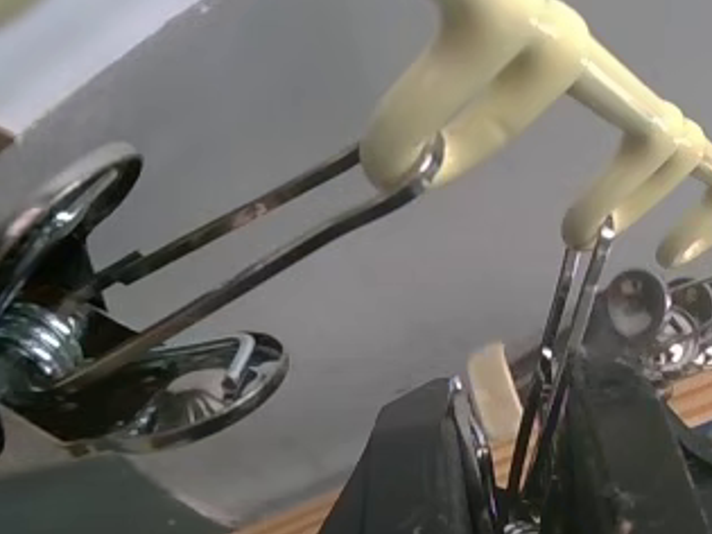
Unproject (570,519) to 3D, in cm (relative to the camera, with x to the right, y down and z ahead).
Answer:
(2.2, 2.6, 8.7)

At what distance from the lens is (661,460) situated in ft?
0.24

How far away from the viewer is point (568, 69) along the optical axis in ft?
0.29

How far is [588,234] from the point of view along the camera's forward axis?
0.11 meters

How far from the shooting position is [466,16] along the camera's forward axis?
83 millimetres

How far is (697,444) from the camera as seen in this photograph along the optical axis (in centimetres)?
8.1

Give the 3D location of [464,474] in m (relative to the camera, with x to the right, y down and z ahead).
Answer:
(0.011, 0.021, 0.087)

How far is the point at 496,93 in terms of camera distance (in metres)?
0.09

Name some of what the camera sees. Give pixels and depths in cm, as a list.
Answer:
- clip (557,374): 9.7 cm

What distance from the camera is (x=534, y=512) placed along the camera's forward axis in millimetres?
94

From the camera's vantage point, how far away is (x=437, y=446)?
8.4 centimetres
